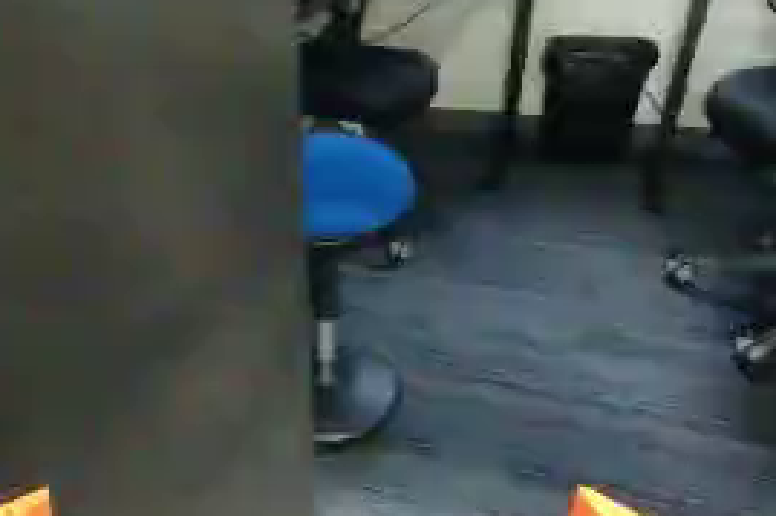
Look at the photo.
> Does the black bin at (595, 99) measure less than 10 centimetres from side to side? (Y/N)
N
> Can you estimate how far the black bin at (595, 99) is from the blue-seated stool at (350, 188)?
Around 175 centimetres.
